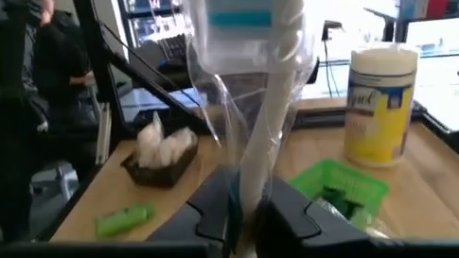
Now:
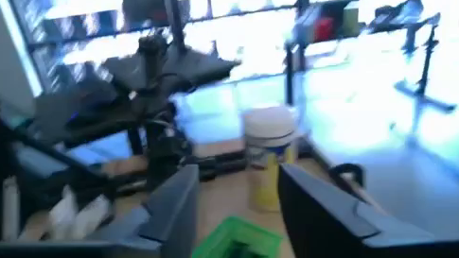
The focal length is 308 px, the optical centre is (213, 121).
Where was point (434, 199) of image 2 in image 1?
out of view
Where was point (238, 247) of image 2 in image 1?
[333, 193]
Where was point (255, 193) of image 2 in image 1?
[354, 143]
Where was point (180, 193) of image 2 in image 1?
on the gripper
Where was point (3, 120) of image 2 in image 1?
[106, 44]
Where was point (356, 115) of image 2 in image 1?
out of view
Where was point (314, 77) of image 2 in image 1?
hidden
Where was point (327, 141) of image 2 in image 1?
hidden
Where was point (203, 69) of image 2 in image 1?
hidden
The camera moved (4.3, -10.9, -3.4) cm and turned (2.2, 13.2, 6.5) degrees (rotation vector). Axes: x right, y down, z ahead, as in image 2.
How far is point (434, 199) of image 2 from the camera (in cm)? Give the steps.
Same point in image 1: out of view, so can't triangulate
Depth by eye ≈ 182.4 cm
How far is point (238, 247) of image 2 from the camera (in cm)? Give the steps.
Same point in image 1: (333, 193)
Lens distortion: small
With the camera's turn undone = (333, 193) rotated by (-2.2, -13.2, -6.5) degrees = (265, 191)
Disparity in y = 191 - 247 = -56 px
Pixels from centre = 191 - 121 = 70 px
Depth = (focal length * move down - pixels from centre * move ahead) / disparity = (308 * (-10.9) - 70 * (-3.4)) / (-56) = (-3357.2 - (-238)) / (-56) = -3119.2 / (-56) = 55.7 cm
